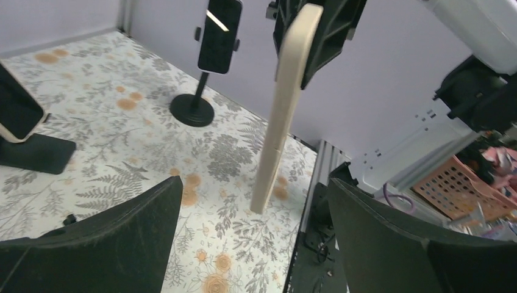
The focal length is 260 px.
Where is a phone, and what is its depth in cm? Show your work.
Position in the image: (212, 38)
Edge pixels: (202, 32), (236, 38)
Size in the image = √((236 − 202)² + (38 − 32)²) = 35 px
Real size ≈ 6.8 cm
Depth = focal length × real size / size in the image = 260 × 6.8 / 35 = 50.5 cm
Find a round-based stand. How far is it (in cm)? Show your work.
Position in the image: (194, 115)
Edge pixels: (172, 101), (212, 119)
Size in the image = √((212 − 172)² + (119 − 101)²) = 44 px
Real size ≈ 11.0 cm
Depth = focal length × real size / size in the image = 260 × 11.0 / 44 = 65.0 cm
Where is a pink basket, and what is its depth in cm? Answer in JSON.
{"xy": [453, 188], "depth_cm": 80.6}
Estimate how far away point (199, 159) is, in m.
0.573
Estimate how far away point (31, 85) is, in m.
0.516
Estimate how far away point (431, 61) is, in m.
0.655
